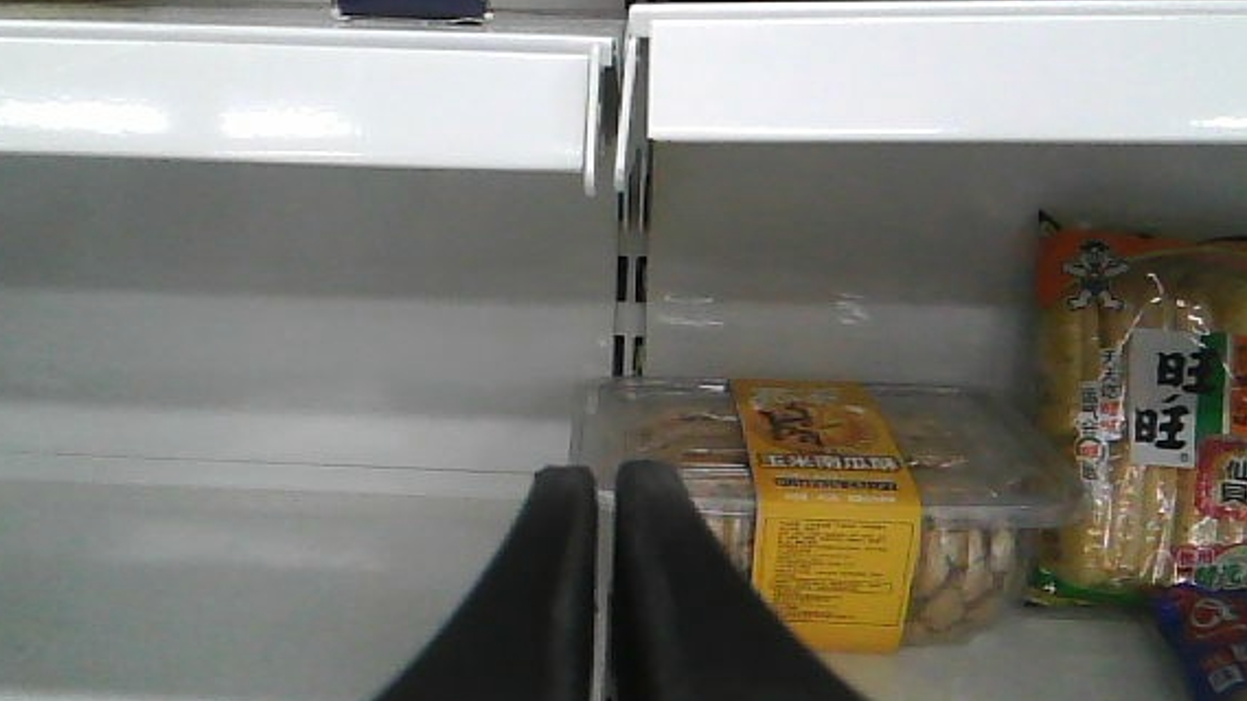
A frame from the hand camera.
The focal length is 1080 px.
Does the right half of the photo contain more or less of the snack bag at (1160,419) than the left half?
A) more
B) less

A

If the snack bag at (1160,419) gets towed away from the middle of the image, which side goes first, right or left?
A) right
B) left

A

